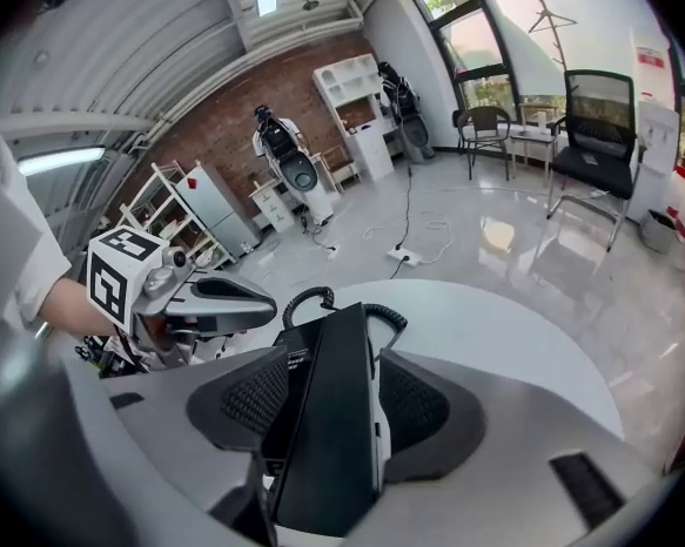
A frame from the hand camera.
Question: am i right that the point at (x=423, y=220) is further from camera than the point at (x=444, y=140)
Answer: No

Question: depth check: the point at (x=189, y=224) vs the point at (x=328, y=263), which is farther
Answer: point at (x=189, y=224)

Question: Report the depth value at the point at (x=380, y=176). [m] Leave out the unit.
Answer: 2.5

Question: Does the point at (x=203, y=225) or the point at (x=401, y=149) sit farther from the camera?
Answer: point at (x=401, y=149)

Question: Please compute the straight-line distance between the point at (x=380, y=176) and the point at (x=401, y=149). [m] Leave out the unit.
Answer: 1.0

Question: What's the spatial distance between the point at (x=423, y=220) and the point at (x=328, y=263)? [m] Leave out the unit.
Answer: 0.9

